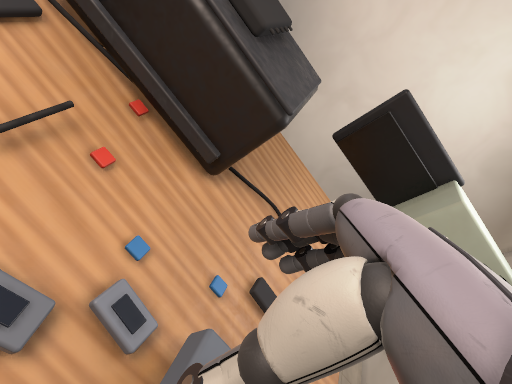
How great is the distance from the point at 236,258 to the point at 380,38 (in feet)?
6.499

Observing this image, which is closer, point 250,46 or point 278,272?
point 250,46

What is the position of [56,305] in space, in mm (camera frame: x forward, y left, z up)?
(559, 365, -207)

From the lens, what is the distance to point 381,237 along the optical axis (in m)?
0.085

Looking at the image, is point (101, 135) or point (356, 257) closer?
point (356, 257)

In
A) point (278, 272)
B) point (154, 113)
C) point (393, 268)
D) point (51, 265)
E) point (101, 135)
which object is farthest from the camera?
point (278, 272)

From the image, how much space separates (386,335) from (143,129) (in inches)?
36.84

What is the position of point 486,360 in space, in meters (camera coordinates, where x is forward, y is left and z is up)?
(0.050, -0.038, -0.027)

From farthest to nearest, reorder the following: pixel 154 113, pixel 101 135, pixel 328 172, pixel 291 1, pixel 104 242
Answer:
pixel 328 172 > pixel 291 1 > pixel 154 113 > pixel 101 135 > pixel 104 242

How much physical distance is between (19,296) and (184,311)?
346mm

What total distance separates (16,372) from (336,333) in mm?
623

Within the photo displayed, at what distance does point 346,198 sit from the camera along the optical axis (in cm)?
12.0

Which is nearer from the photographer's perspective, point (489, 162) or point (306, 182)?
point (306, 182)

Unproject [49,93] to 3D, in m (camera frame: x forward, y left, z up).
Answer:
(0.731, 0.494, 0.236)

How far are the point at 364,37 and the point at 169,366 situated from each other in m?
2.317

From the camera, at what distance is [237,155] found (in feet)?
3.055

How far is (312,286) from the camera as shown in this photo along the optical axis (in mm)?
79

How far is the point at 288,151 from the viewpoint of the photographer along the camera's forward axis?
1568mm

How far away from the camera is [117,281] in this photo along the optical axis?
63.6cm

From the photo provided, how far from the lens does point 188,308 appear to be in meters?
0.754

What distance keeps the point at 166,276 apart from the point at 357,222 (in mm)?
725

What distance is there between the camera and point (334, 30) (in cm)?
221.2

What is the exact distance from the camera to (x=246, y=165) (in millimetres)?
1224
